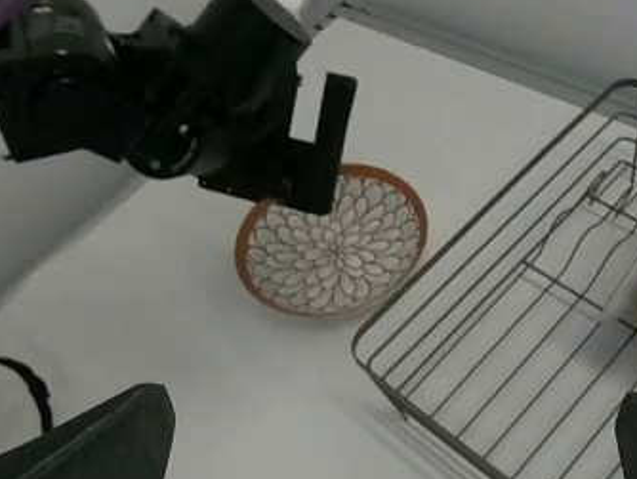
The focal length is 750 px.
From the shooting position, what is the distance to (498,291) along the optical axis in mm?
730

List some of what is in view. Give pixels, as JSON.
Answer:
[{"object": "black wire rack", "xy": [542, 348]}]

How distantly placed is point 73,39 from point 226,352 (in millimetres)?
422

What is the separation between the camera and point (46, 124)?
41.2 centimetres

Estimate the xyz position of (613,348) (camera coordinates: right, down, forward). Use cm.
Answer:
(27.1, 10.0, 66.0)

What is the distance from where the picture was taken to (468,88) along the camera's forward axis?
93.2 cm

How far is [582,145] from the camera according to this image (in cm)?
82.7

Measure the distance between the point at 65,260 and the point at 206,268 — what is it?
0.179 metres

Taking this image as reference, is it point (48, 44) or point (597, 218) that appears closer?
point (48, 44)

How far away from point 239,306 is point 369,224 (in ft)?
0.538

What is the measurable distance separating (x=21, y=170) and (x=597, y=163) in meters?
0.693

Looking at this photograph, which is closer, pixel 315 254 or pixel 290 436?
pixel 290 436

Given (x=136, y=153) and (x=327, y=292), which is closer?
(x=136, y=153)

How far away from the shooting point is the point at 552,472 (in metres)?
0.603

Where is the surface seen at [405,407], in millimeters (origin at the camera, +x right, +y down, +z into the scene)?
(74, 143, 626)

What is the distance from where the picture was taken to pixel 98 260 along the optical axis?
2.922 ft

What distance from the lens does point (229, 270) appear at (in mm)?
835

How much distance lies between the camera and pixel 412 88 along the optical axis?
95.5 centimetres
